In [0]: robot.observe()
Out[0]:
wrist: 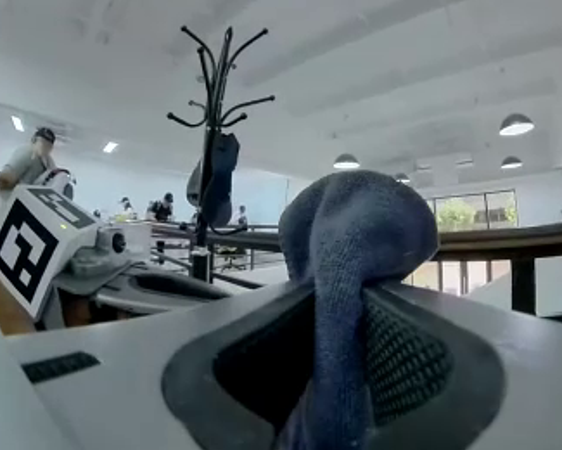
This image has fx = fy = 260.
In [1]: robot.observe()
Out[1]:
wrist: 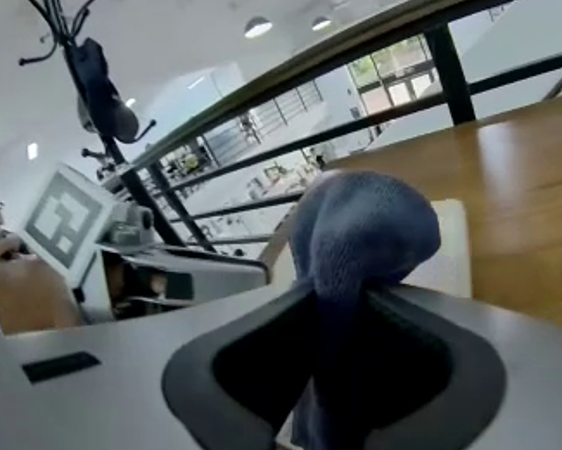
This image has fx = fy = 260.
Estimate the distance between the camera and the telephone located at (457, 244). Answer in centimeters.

18 cm

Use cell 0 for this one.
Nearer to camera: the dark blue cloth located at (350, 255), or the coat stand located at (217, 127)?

the dark blue cloth

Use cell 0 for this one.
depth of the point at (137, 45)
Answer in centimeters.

360 cm

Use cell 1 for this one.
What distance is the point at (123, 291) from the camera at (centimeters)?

20 cm

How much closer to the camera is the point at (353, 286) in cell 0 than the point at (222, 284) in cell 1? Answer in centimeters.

11 cm

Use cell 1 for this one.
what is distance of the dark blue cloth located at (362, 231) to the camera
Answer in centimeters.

10 cm

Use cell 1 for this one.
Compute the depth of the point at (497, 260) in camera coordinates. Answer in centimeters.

20 cm

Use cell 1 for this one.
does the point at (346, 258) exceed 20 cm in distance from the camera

no

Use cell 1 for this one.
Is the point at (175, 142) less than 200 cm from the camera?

yes

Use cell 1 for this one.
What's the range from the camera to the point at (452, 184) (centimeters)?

33 cm

